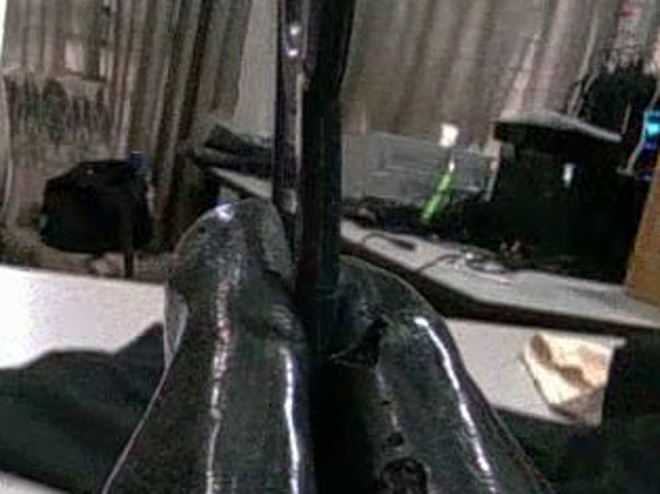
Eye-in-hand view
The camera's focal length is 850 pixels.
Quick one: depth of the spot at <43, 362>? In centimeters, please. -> About 41.2 centimeters.
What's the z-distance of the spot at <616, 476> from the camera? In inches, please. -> About 16.0 inches.
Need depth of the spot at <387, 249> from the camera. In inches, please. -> About 45.1 inches.
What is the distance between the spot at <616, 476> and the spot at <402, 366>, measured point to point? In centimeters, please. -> About 36.7 centimeters.
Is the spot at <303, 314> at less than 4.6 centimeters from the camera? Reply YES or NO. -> NO.
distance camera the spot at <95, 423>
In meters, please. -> About 0.364 meters.
